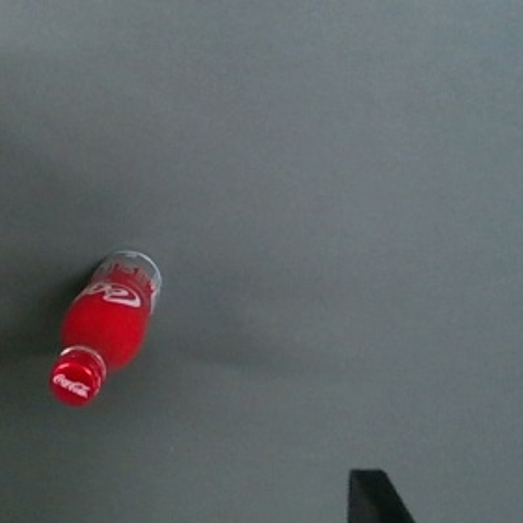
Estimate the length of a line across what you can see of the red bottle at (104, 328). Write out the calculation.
Physical span ≈ 4.8 cm
Opposite edges: (70, 311), (138, 345)
Span in pixels = √((138 − 70)² + (345 − 311)²) = 76 px
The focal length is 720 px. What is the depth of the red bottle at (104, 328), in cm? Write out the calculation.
Distance = focal length × physical span ÷ span in pixels = 720 × 4.8 ÷ 76 = 45.5 cm
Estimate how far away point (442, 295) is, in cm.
55.4
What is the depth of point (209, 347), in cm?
58.1
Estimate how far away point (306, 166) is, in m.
0.540
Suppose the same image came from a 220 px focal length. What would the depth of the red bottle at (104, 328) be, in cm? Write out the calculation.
Distance = focal length × physical span ÷ span in pixels = 220 × 4.8 ÷ 76 = 13.9 cm
